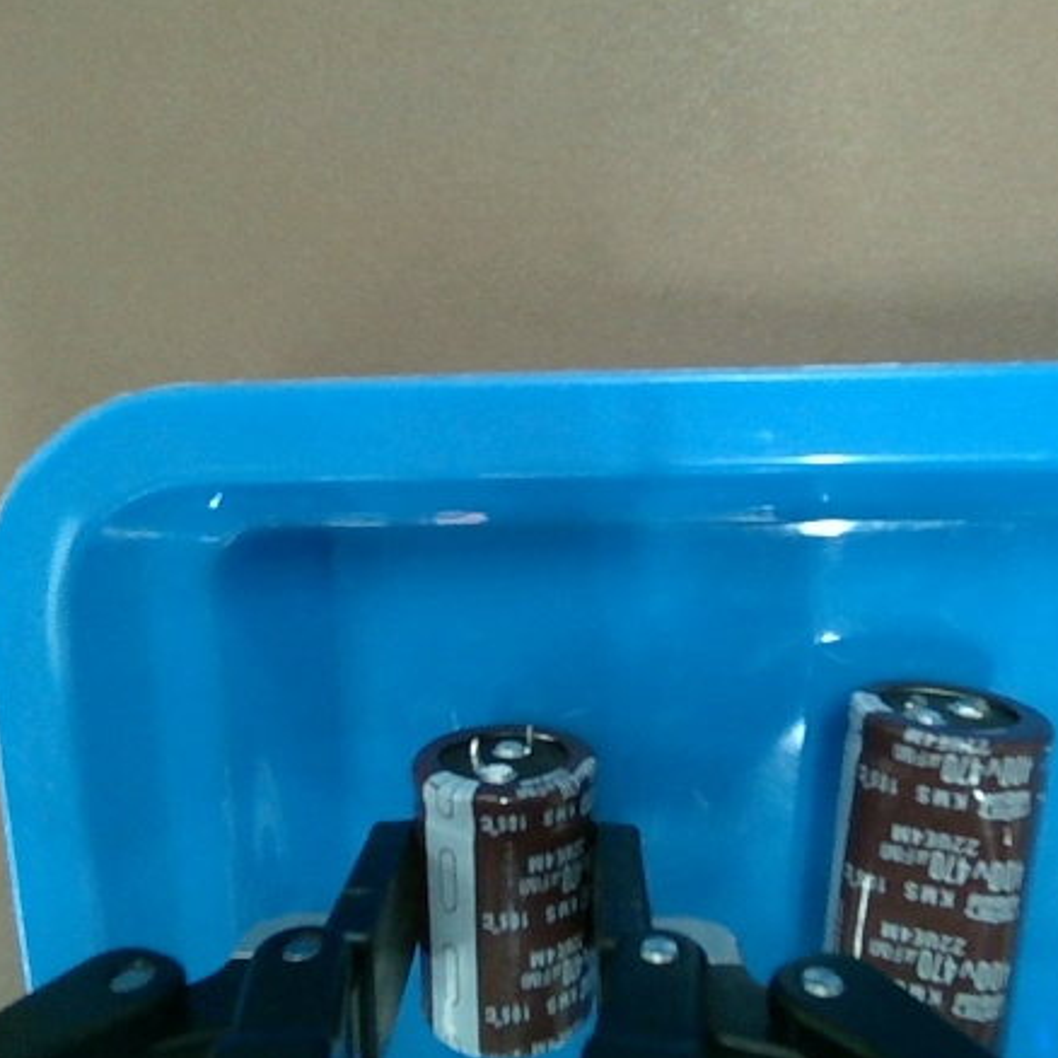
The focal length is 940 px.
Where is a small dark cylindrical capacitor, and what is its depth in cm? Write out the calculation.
Position in the image: (508, 793)
Endpoints: (504, 728), (504, 1056)
Size in pixels = 1056 - 728 = 328 px
Real size ≈ 5.2 cm
Distance from the camera = focal length * real size / size in pixels = 940 * 5.2 / 328 = 14.9 cm
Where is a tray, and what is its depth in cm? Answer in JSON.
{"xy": [254, 588], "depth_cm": 16.6}
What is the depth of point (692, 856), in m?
0.170
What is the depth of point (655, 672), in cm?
16.4
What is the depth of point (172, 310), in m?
0.163
